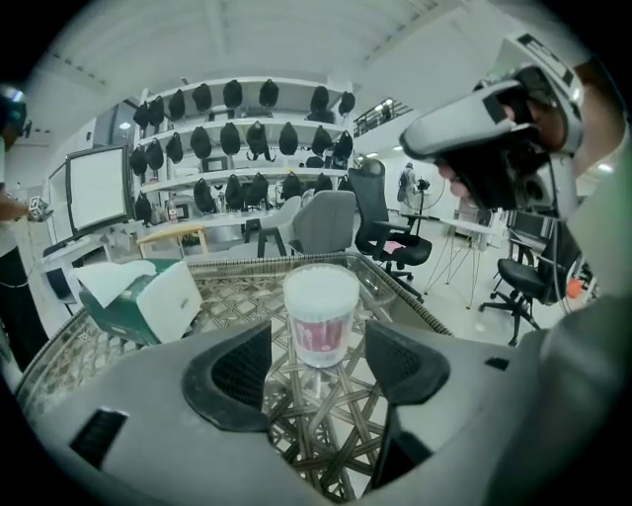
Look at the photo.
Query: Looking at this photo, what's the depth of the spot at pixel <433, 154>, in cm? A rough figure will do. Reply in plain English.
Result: The estimated depth of the spot at pixel <433, 154> from the camera is 8 centimeters.
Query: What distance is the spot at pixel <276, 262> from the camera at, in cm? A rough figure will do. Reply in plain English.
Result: From where the picture was taken, the spot at pixel <276, 262> is about 32 centimeters away.
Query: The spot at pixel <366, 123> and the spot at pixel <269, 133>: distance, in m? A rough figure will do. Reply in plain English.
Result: A straight line from the spot at pixel <366, 123> to the spot at pixel <269, 133> would be 5.56 meters long.
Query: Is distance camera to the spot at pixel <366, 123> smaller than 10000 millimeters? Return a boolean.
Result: true
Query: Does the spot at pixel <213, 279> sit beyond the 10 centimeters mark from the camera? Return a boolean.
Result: true
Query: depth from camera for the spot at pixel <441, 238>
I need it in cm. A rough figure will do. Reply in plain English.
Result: In camera coordinates, the spot at pixel <441, 238> has a depth of 254 centimeters.
